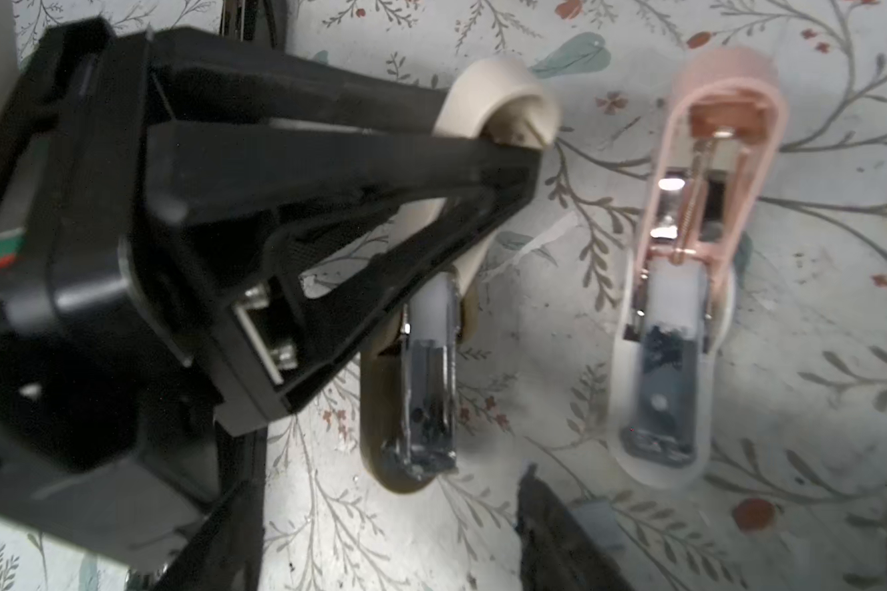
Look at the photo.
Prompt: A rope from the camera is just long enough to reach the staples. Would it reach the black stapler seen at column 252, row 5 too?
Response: no

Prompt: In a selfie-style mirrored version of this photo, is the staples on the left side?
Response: yes

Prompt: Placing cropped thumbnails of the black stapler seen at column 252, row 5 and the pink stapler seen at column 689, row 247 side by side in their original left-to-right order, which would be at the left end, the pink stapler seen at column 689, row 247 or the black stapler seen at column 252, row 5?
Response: the black stapler

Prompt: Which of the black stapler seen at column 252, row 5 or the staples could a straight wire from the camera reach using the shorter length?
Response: the staples

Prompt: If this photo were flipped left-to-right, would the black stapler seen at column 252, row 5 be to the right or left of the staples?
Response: right

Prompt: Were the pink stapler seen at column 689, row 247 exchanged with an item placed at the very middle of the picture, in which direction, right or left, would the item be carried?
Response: right

